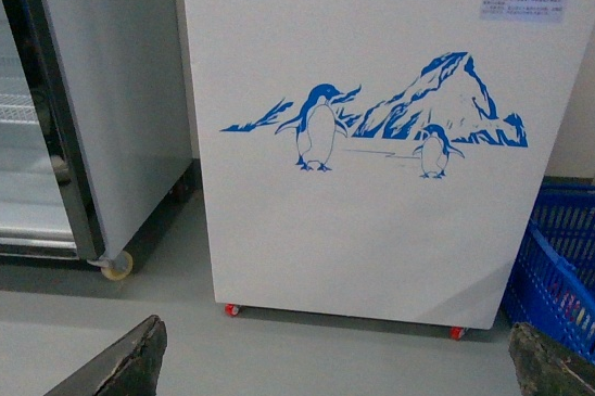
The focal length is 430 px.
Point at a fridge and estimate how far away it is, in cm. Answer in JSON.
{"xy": [379, 115], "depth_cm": 58.4}
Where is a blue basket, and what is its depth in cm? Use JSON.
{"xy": [577, 283], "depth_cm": 63.8}
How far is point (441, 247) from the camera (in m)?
0.678
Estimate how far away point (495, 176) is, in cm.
60.7
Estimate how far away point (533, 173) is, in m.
0.599
